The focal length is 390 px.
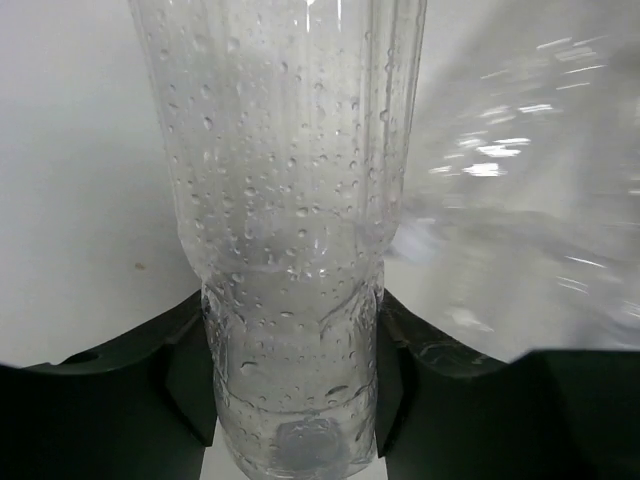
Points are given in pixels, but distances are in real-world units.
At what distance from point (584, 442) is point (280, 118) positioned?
0.077 meters

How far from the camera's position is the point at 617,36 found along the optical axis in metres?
0.256

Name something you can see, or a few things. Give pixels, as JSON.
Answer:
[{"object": "clear bottle", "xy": [290, 199]}]

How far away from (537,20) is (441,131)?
0.297 ft

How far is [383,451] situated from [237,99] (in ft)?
0.338

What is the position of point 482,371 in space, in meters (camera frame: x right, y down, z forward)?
(0.028, 0.021, 0.064)

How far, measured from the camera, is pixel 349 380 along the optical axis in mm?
117

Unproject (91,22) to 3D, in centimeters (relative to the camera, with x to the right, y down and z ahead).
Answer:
(-11.9, -11.9, 20.9)

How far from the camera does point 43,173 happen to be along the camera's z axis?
0.223 meters

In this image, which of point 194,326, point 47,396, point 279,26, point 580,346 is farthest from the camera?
point 580,346

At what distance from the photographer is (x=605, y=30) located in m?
0.254

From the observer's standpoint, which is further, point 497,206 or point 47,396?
point 497,206

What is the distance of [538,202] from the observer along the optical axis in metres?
0.277

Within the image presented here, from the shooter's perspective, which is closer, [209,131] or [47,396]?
[47,396]

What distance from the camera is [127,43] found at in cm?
21.4

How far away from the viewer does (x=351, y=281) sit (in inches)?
4.10

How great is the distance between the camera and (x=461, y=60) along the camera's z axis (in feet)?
0.802

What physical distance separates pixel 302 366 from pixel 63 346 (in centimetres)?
21.1
